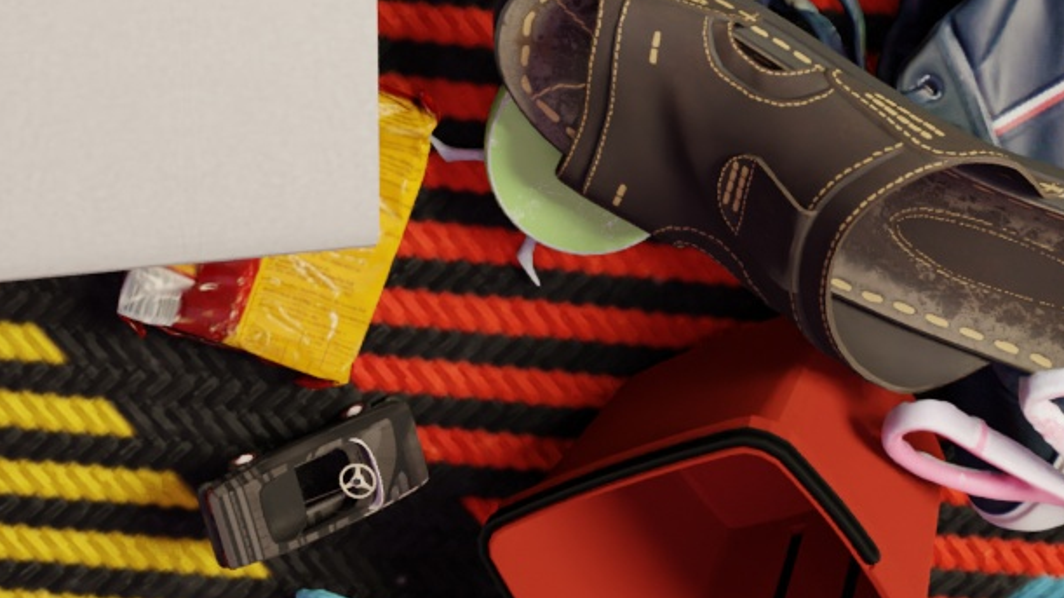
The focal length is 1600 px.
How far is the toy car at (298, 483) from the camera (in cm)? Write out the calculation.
Endpoints: (206, 529), (419, 439)
True span ≈ 9.2 cm
Span in the image = √((419 − 206)² + (529 − 439)²) = 231 px
Depth = focal length × true span ÷ span in the image = 1600 × 9.2 ÷ 231 = 63.7 cm
